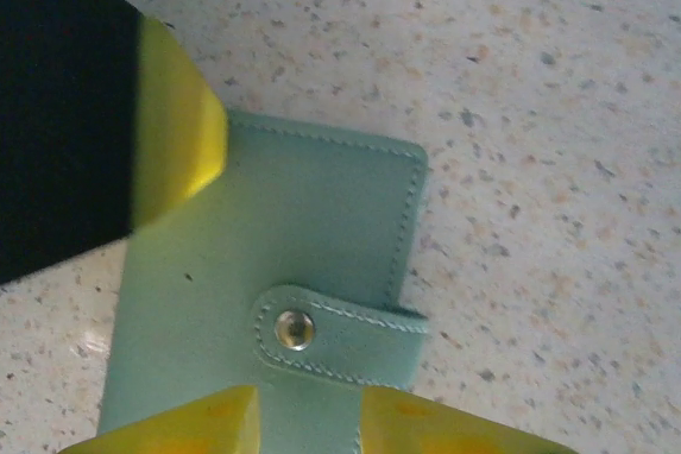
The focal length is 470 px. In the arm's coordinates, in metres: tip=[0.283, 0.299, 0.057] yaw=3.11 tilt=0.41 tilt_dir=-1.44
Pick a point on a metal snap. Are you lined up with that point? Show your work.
Metal snap: at (296, 328)
Spot straight below the gripper: (316, 363)
Error right in the image ≈ -0.005 m
Error up in the image ≈ 0.009 m
Image right, in the arm's axes = (cos(yaw), sin(yaw)) = (cos(3.11), sin(3.11)) = (-1.000, 0.032)
Image up, in the arm's axes = (-sin(yaw), cos(yaw)) = (-0.032, -1.000)
Move = error right · image right + error up · image up = -0.005 · (-1.000, 0.032) + 0.009 · (-0.032, -1.000) = (0.005, -0.009) m
Goal = tip + move = (0.283, 0.299) + (0.005, -0.009) = (0.288, 0.290) m
Length of the move = √(0.005² + (-0.009)²) = 0.010 m
Lined up (within 0.02 m)? 0.010 < 0.02, so yes
